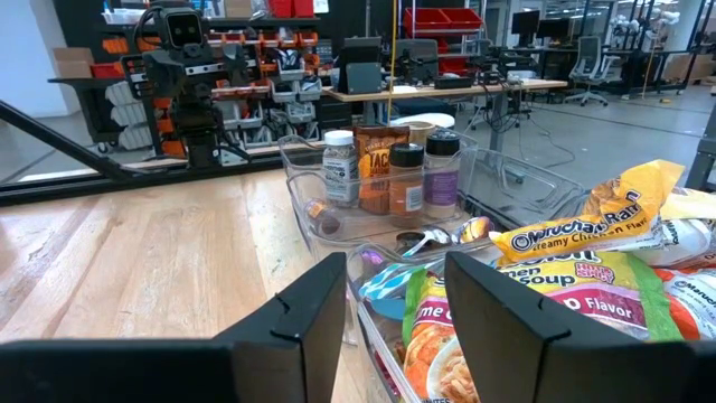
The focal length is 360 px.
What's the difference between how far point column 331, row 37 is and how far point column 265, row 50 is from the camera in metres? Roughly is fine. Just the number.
2.4
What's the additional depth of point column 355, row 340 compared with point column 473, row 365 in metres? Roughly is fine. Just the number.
0.2
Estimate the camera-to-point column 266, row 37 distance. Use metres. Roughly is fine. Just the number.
2.1
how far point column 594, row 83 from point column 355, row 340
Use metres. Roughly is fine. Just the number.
6.8
